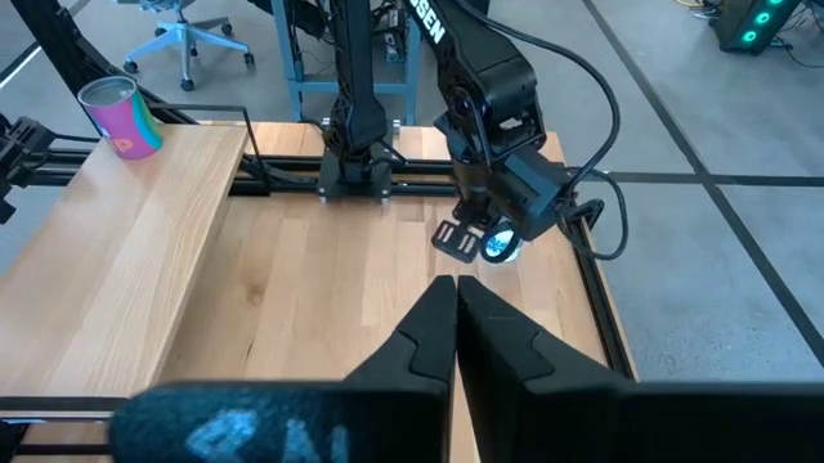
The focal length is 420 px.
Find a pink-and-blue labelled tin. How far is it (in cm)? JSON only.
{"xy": [110, 98], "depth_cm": 52.6}
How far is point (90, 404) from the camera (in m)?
0.336
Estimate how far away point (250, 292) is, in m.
0.611
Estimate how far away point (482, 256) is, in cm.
66.3
